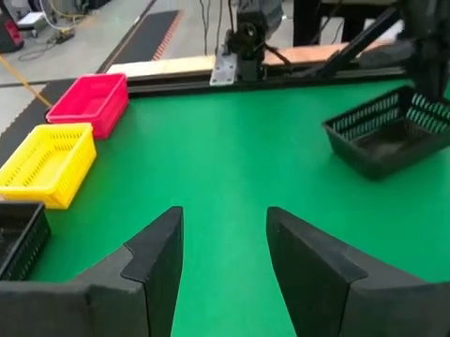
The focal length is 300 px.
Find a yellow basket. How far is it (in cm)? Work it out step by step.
Location: (41, 173)
Endpoints: (19, 147), (82, 180)
Apparent size = sqrt((82 - 19)^2 + (180 - 147)^2) = 71 px
True size: about 12.3 cm
Depth = focal length * true size / apparent size = 300 * 12.3 / 71 = 52.0 cm
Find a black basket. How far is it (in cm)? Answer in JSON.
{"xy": [389, 132], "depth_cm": 46.8}
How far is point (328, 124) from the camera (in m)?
0.441
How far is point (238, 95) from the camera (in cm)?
61.9
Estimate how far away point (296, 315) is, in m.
0.082
